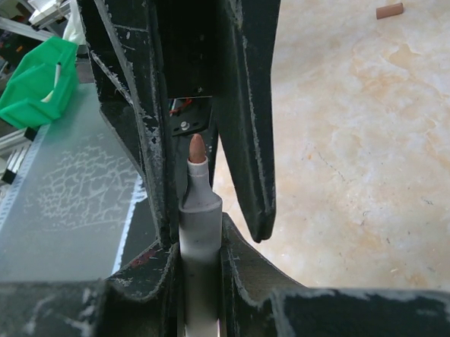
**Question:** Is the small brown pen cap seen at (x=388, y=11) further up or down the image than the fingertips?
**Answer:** up

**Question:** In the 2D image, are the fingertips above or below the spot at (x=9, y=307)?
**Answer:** above

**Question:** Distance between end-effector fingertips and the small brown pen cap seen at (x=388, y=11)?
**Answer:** 42.6 cm

